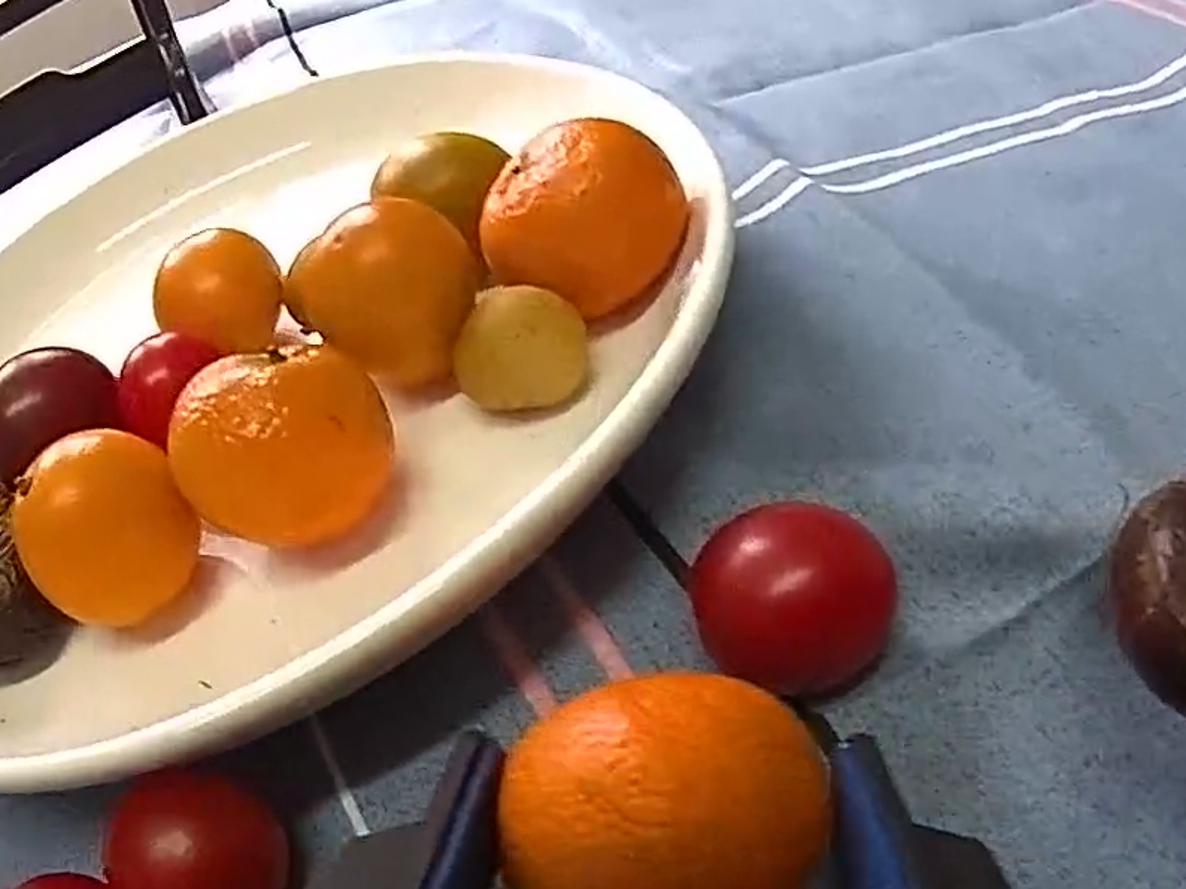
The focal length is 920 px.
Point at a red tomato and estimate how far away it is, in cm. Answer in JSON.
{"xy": [794, 598], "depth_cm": 13.4}
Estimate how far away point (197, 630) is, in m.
0.163
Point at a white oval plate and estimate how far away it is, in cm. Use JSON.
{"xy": [410, 598], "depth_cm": 12.4}
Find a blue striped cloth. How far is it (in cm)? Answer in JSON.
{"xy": [1127, 270], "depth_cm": 20.8}
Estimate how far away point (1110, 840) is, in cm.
12.3
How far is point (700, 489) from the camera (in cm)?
17.6
